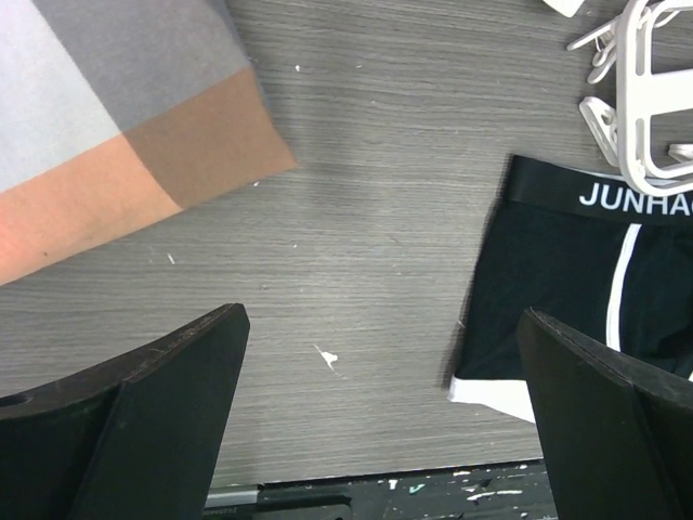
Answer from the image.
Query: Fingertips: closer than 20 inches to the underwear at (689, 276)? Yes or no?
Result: yes
